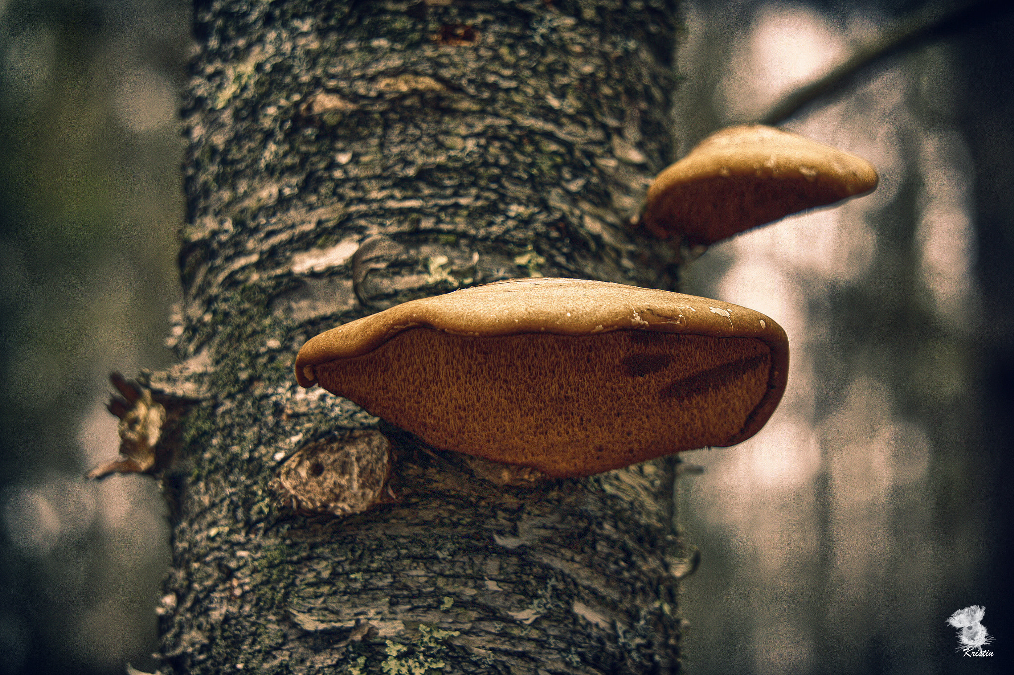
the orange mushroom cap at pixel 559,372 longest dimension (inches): 5.7
